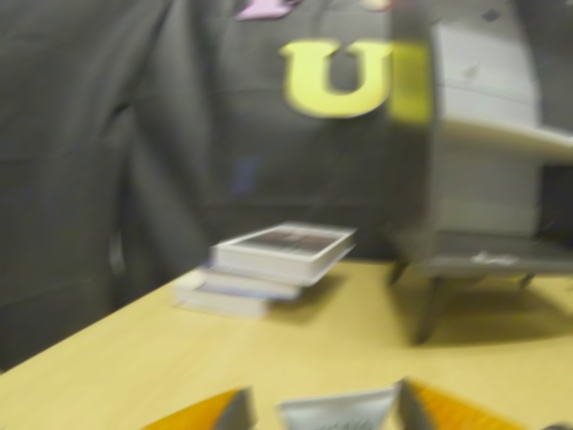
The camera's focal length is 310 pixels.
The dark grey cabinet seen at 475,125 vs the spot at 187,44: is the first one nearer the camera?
yes
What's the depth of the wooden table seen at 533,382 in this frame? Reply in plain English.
Roughly 230 millimetres from the viewpoint.
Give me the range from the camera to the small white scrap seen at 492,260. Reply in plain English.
About 346 millimetres from the camera.
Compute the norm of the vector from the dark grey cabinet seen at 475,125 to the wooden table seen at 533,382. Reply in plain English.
It comes to 392 millimetres.
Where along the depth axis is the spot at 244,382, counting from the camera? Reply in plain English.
302 millimetres, roughly.
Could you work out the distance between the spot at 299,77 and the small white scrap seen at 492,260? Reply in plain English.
Estimated: 780 millimetres.
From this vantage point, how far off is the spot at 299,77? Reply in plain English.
846 millimetres from the camera.
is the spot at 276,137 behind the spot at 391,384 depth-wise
yes
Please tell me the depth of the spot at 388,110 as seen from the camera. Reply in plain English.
794 millimetres, roughly.
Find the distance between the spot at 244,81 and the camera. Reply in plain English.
Close to 874 millimetres.
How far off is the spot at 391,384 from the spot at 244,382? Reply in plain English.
Best guess: 176 millimetres.
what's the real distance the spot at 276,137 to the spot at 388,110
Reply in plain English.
The distance is about 331 millimetres.
